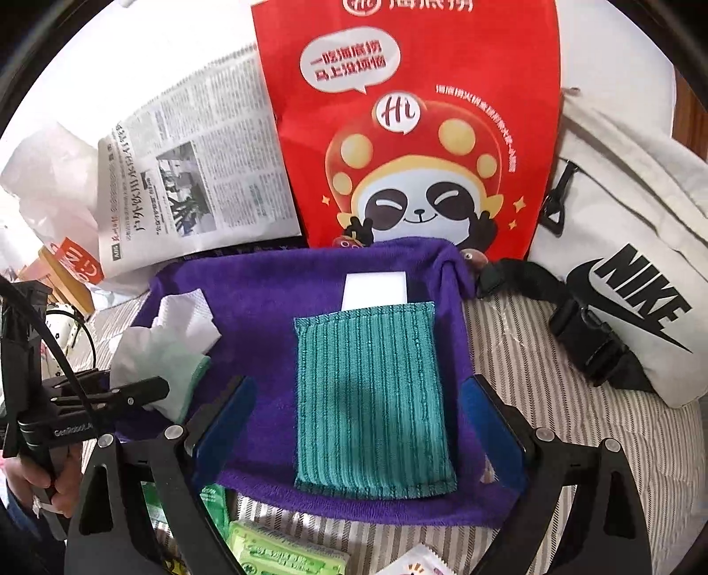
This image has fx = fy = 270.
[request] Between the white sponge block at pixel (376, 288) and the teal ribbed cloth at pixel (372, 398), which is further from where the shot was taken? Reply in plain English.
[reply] The white sponge block, by depth.
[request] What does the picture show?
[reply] A gripper reaches toward a teal ribbed pad on a purple cloth, with a red cartoon bag, a newspaper and a pale Nike bag behind it.
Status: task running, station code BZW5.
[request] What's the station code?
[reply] The station code is BZW5.
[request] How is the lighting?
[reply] Bright and fairly even.
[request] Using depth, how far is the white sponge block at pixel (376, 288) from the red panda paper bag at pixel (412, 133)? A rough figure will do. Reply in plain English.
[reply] Roughly 5 in.
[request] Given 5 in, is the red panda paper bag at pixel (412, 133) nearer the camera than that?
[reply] no
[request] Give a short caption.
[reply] Gripper over a cluttered striped surface
